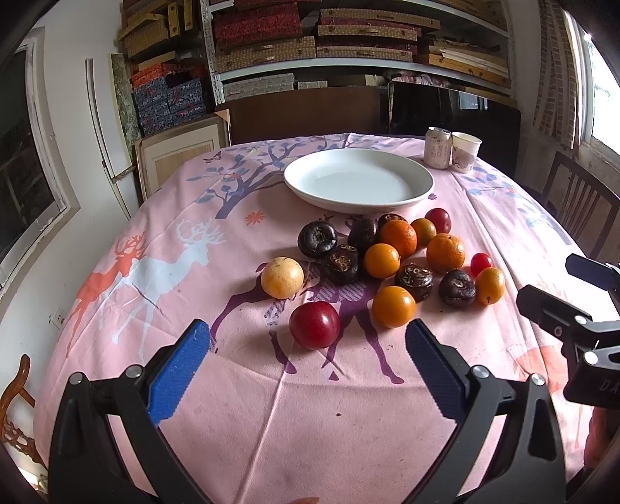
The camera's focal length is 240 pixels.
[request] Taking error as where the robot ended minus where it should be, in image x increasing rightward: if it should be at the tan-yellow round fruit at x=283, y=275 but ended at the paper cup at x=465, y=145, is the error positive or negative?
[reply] positive
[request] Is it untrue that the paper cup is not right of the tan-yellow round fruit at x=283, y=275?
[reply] yes
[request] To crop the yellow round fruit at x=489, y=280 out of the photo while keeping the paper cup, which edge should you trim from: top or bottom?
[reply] bottom
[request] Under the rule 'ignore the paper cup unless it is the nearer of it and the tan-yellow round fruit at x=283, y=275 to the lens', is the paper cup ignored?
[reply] yes
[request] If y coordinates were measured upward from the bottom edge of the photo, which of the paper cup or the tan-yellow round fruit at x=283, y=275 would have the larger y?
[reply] the paper cup
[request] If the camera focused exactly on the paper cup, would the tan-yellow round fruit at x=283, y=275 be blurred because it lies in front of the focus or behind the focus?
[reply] in front of the focus
